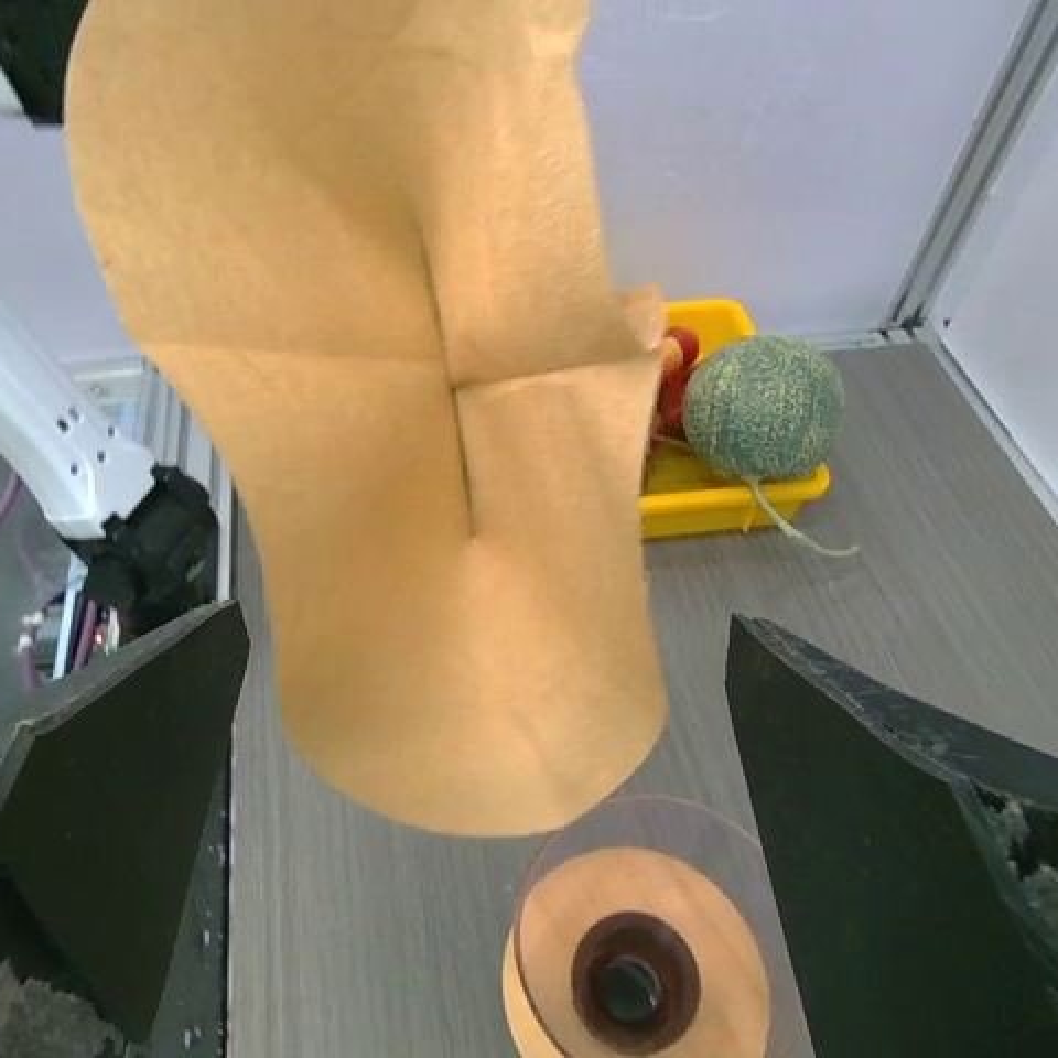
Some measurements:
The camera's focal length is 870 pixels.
Prompt: How much is the width of the green netted ball at <765, 402>?
Response: 4.5 inches.

Prompt: What's the 3D distance the paper at <340, 197> to the green netted ball at <765, 402>?
Response: 22.1 inches.

Prompt: Find the distance between the paper at <340, 197> and the camera.
Response: 4.2 inches.

Prompt: From where this photo was taken, how far away is the green netted ball at <765, 402>?
Response: 24.5 inches.

